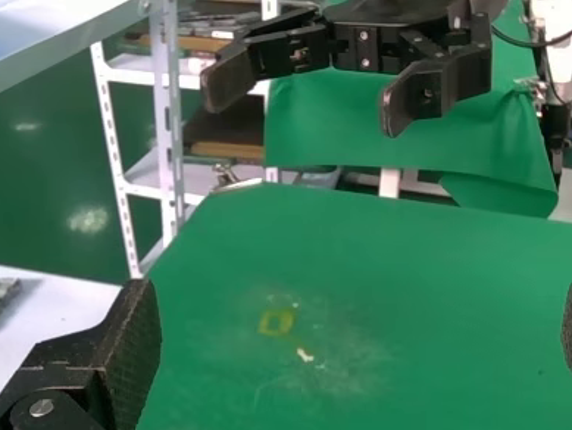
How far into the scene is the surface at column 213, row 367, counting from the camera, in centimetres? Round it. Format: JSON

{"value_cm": 59}

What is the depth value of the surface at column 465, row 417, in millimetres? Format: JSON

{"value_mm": 550}

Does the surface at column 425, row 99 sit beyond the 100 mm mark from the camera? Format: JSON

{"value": true}

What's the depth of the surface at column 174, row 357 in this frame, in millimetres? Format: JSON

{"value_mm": 600}

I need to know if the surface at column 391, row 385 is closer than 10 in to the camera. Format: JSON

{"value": false}

